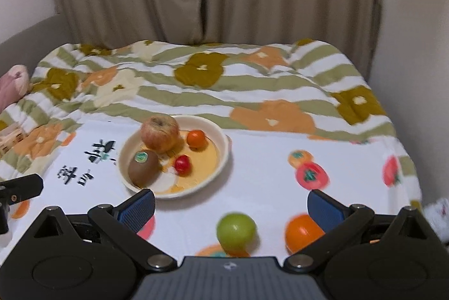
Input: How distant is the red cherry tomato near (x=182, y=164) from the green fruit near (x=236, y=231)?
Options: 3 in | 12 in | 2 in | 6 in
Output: 6 in
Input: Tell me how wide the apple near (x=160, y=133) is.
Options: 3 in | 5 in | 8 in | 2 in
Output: 3 in
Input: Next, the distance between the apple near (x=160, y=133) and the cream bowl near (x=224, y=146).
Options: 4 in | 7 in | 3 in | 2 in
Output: 4 in
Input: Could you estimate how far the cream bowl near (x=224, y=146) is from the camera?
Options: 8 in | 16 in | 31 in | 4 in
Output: 16 in
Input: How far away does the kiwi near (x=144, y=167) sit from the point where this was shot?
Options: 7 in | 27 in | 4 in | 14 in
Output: 14 in
